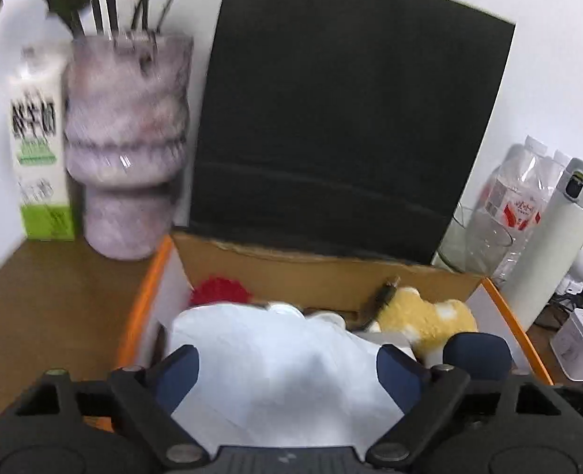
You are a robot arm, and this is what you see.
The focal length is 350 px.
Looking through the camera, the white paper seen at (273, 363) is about 221 mm away.
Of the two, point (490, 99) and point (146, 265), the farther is point (146, 265).
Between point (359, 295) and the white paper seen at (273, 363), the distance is 142 mm.
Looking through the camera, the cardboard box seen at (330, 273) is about 321 mm away.
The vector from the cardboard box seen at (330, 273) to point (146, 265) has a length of 196 mm.
